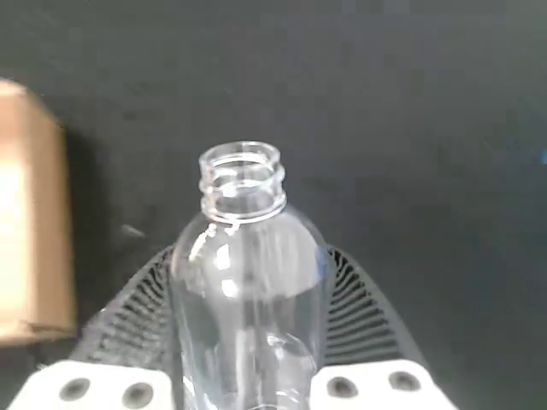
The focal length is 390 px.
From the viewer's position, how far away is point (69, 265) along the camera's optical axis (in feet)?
0.883

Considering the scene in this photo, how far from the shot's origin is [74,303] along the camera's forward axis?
261 mm

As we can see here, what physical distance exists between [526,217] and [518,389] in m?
0.112

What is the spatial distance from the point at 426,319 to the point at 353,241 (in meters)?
0.067

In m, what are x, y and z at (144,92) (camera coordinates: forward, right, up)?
(0.314, -0.098, 0.088)

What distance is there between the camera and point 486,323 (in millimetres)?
247

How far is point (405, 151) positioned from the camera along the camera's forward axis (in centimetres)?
28.8

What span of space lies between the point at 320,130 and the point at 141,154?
0.451 feet

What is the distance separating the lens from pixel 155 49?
12.84 inches

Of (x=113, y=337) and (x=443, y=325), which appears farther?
(x=443, y=325)

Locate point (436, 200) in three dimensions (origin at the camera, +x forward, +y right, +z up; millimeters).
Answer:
(274, 119, 1)

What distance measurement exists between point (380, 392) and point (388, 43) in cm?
30.7

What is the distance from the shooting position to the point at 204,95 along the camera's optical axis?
31.1 cm

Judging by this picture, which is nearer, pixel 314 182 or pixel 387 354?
pixel 387 354

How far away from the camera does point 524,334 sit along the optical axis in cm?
24.4

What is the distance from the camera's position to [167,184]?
0.936ft
